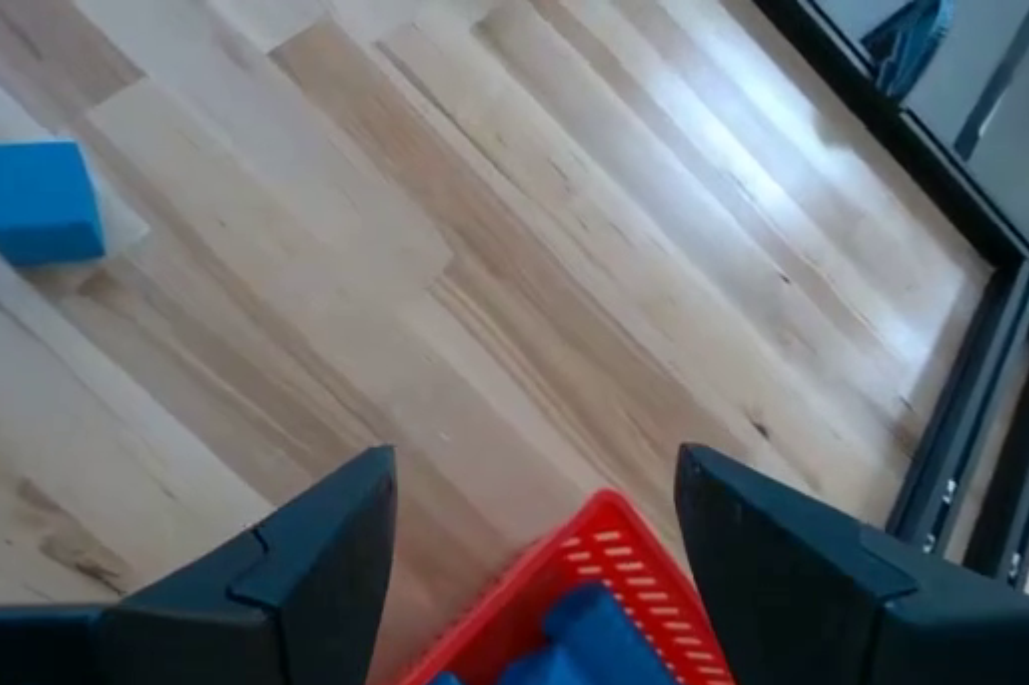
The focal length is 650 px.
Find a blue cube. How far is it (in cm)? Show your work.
Location: (32, 182)
Edges: (28, 144), (45, 265)
Size in pixels = √((45 − 28)² + (265 − 144)²) = 122 px
True size ≈ 4.0 cm
Distance from the camera = focal length × true size / size in pixels = 650 × 4.0 / 122 = 21.3 cm
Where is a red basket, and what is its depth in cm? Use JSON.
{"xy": [604, 548], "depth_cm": 23.9}
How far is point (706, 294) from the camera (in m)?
0.34
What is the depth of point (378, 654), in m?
0.23
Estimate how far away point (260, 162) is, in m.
0.26
